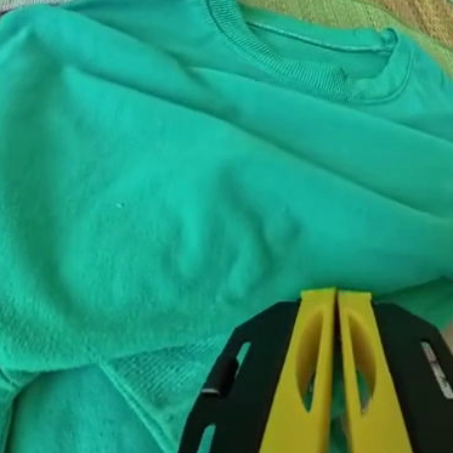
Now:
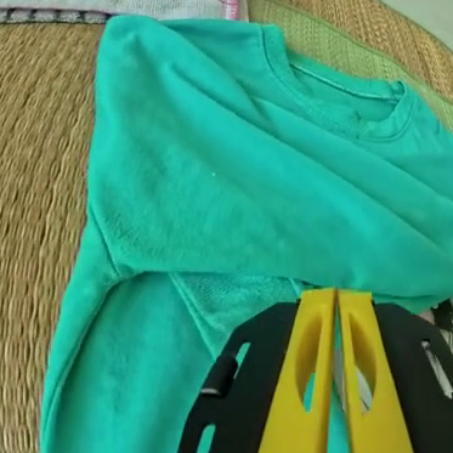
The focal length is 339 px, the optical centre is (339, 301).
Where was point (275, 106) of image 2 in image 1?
[228, 75]
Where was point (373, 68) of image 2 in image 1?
[356, 17]
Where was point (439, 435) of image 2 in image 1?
on the gripper
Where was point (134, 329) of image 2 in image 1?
[64, 443]
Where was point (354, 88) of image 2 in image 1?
[333, 41]
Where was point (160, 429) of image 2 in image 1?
out of view
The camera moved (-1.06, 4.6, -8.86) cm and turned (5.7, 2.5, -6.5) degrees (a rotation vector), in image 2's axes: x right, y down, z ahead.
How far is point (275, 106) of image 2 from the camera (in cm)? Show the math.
In image 1: (228, 75)
Lens distortion: too large to triangulate
Depth by eye ≈ 32.8 cm
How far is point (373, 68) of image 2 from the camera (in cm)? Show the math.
In image 1: (356, 17)
Lens distortion: too large to triangulate
Depth by eye ≈ 51.5 cm
